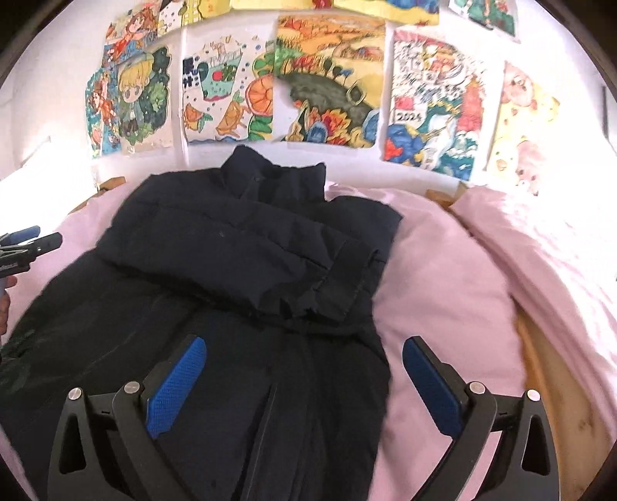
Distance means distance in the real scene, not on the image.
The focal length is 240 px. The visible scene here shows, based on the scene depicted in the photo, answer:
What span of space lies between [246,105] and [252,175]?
0.743ft

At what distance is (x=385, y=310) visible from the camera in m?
0.277

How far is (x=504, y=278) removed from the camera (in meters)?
0.262

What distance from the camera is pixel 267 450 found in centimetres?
14.1

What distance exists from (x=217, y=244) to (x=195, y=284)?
0.056m

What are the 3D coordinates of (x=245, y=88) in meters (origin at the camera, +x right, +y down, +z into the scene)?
(-0.148, -0.453, 0.456)

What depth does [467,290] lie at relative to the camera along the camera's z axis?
0.251 metres

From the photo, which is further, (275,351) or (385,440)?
(275,351)

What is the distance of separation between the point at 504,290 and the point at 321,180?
383mm

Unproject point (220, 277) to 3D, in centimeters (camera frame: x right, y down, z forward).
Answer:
(-9.6, 1.1, 25.8)

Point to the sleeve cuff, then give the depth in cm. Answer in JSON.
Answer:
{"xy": [347, 281], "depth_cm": 27.2}

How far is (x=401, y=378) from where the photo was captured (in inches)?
8.45

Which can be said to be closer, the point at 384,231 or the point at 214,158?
the point at 384,231

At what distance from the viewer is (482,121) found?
0.393 meters

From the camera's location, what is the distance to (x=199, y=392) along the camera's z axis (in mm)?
168

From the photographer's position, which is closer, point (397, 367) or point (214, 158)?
point (397, 367)

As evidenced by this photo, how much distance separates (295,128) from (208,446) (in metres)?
0.625

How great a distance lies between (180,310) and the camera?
0.847 ft
